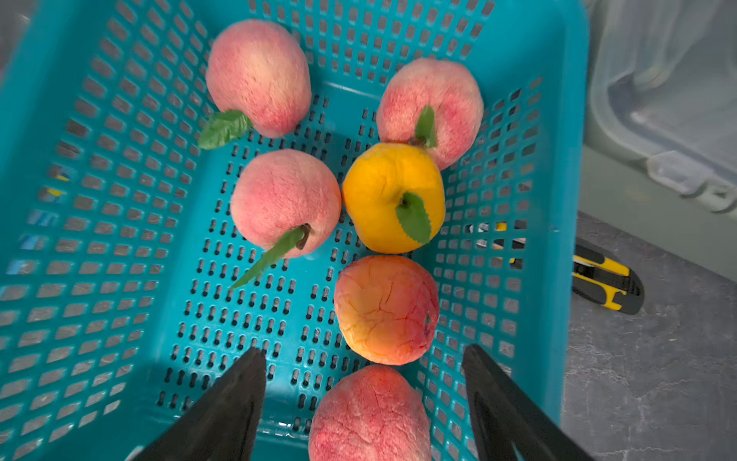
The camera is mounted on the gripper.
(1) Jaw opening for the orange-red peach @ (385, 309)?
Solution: 7 cm
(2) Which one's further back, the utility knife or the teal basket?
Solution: The utility knife
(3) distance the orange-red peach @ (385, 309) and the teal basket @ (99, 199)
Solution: 17 cm
